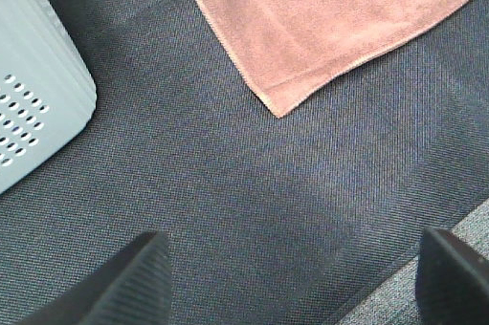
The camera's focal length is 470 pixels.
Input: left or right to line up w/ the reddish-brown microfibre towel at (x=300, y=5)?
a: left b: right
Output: b
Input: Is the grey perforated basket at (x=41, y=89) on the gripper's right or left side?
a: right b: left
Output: b
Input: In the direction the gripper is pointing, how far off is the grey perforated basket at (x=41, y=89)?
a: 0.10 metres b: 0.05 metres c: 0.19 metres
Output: c
